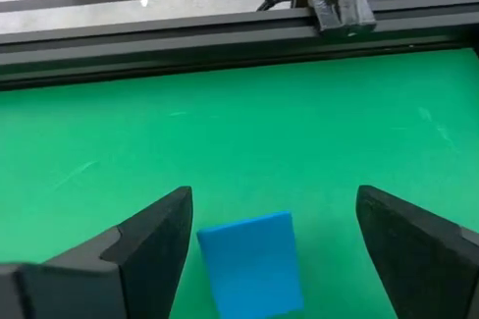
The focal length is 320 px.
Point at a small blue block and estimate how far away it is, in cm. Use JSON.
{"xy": [248, 246], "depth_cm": 9.9}
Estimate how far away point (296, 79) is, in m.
0.154
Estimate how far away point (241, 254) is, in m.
0.099
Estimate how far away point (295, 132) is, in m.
0.142
